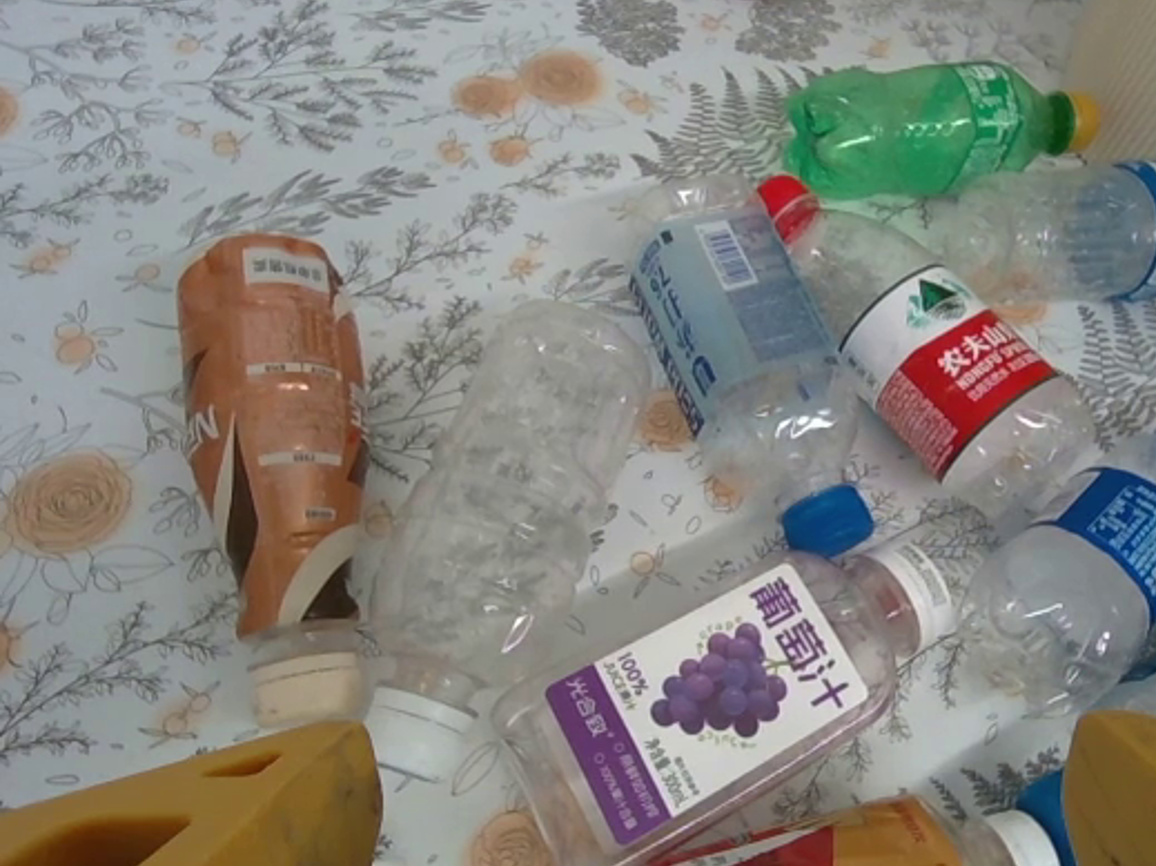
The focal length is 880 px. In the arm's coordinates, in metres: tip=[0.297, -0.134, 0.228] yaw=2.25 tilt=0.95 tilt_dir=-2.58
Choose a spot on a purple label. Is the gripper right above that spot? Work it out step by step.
Purple label: at (713, 691)
Going straight down, the gripper lands at: (620, 852)
Offset right in the picture ~ 0.028 m
Offset up in the picture ~ 0.047 m
Picture right, in the arm's axes = (cos(yaw), sin(yaw)) = (cos(2.25), sin(2.25)) = (-0.628, 0.778)
Picture up, in the arm's axes = (-sin(yaw), cos(yaw)) = (-0.778, -0.628)
Move = offset right * picture right + offset up * picture up = 0.028 * (-0.628, 0.778) + 0.047 * (-0.778, -0.628) = (-0.054, -0.008) m
Goal = tip + move = (0.297, -0.134) + (-0.054, -0.008) = (0.243, -0.142) m
Distance to move = sqrt((-0.054)**2 + (-0.008)**2) = 0.055 m
Lined up (within 0.02 m)? 0.055 >= 0.02, so no
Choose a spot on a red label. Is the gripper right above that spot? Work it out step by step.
Red label: at (947, 368)
Going straight down, the gripper lands at: (620, 852)
Offset right in the picture ~ 0.113 m
Offset up in the picture ~ 0.163 m
Picture right, in the arm's axes = (cos(yaw), sin(yaw)) = (cos(2.25), sin(2.25)) = (-0.628, 0.778)
Picture up, in the arm's axes = (-sin(yaw), cos(yaw)) = (-0.778, -0.628)
Move = offset right * picture right + offset up * picture up = 0.113 * (-0.628, 0.778) + 0.163 * (-0.778, -0.628) = (-0.198, -0.014) m
Goal = tip + move = (0.297, -0.134) + (-0.198, -0.014) = (0.099, -0.148) m
Distance to move = sqrt((-0.198)**2 + (-0.014)**2) = 0.198 m
Lined up (within 0.02 m)? 0.198 >= 0.02, so no
